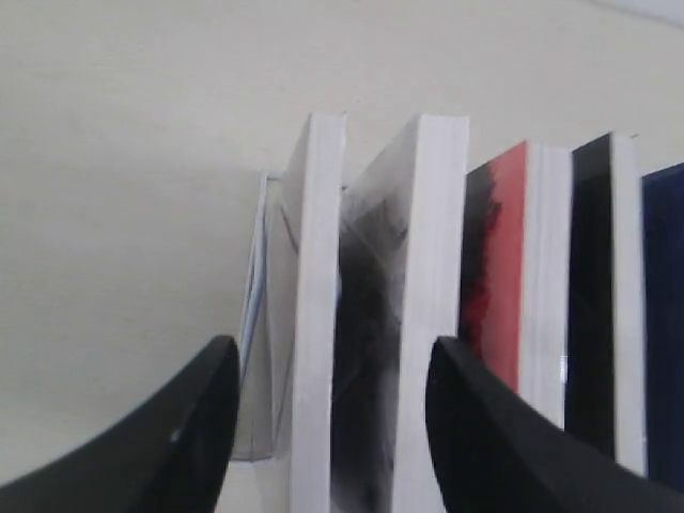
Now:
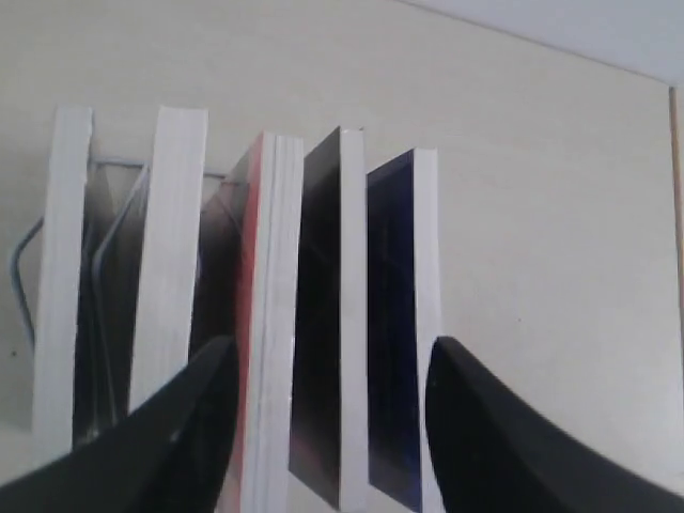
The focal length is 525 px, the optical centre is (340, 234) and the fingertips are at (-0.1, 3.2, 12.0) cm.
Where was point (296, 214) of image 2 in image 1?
[565, 231]
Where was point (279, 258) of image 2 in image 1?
[549, 283]
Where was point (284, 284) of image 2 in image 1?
[553, 324]
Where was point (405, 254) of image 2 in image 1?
[679, 268]
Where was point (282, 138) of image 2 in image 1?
[548, 148]
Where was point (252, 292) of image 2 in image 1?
[519, 331]
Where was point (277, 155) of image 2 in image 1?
[543, 166]
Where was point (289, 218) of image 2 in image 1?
[557, 235]
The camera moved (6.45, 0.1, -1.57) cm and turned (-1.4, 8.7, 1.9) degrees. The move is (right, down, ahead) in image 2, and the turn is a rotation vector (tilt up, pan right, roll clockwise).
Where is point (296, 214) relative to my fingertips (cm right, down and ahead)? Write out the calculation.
Match in image 1: (565, 231)
Lens distortion: small
Without the rotation = (565, 231) rotated by (1.4, -8.7, -1.9) degrees = (475, 213)
Shift in x = 475 - 296 = 179 px
Pixels from centre = 475 - 340 = 135 px
Depth = (focal length × move right - pixels from centre × move ahead) / shift = (525 × 6.45 - 135 × (-1.57)) / 179 = (3386.25 - (-211.95)) / 179 = 3598.2 / 179 = 20.1 cm
Right of the camera = (x - centre x) × depth / focal length = (296 - 340) × 20.1 / 525 = -1.7 cm
Down from the camera = (y - centre y) × depth / focal length = (214 - 234) × 20.1 / 525 = -0.8 cm
From the fingertips = (right, down, depth) - fingertips = (-1.7, -0.8, 20.1) - (-0.1, 3.2, 12.0) = (-1.6, -4.0, 8.1) cm
Between the fingers? no
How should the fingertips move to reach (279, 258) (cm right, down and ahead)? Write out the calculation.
Match in image 1: (549, 283)
Lens distortion: small
Without the rotation = (549, 283) rotated by (1.4, -8.7, -1.9) degrees = (462, 263)
Shift in x = 462 - 279 = 183 px
Pixels from centre = 462 - 340 = 122 px
Depth = (focal length × move right - pixels from centre × move ahead) / shift = (525 × 6.45 - 122 × (-1.57)) / 183 = (3386.25 - (-191.54)) / 183 = 3577.79 / 183 = 19.6 cm
Right of the camera = (x - centre x) × depth / focal length = (279 - 340) × 19.6 / 525 = -2.3 cm
Down from the camera = (y - centre y) × depth / focal length = (258 - 234) × 19.6 / 525 = 0.9 cm
From the fingertips = (right, down, depth) - fingertips = (-2.3, 0.9, 19.6) - (-0.1, 3.2, 12.0) = (-2.2, -2.3, 7.6) cm
Between the fingers? no
